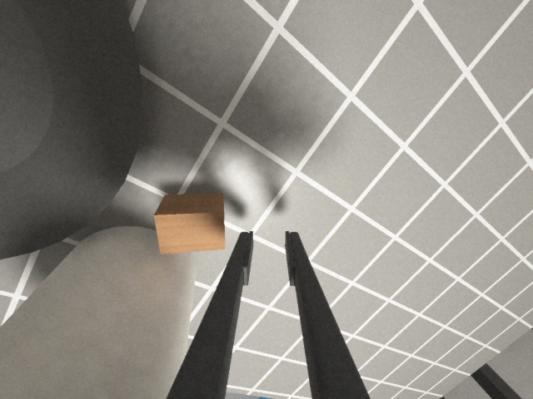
<question>I need to point straight at pixel column 365, row 66. How much left/right, how much up/down? Round it.</question>
<answer>Approximately 2 inches to the right and 4 inches up.</answer>
<question>The mug on the left side of the tool? (Y/N)</question>
<answer>Y.</answer>
<question>In the image, to point at the block, up or down for the end effector?</question>
<answer>Up from the camera's view.</answer>
<question>Which way should I jog the tool to line it up with the block, left or right?</question>
<answer>The block? left.</answer>
<question>How far forward must the end effector still travel before its fingertips draw even with pixel column 526, row 42? Round it.</question>
<answer>Roughly 2 inches ahead of the tips.</answer>
<question>Checking alignment with pixel column 526, row 42: does the arm go left or right?</question>
<answer>Right, as far as I can tell.</answer>
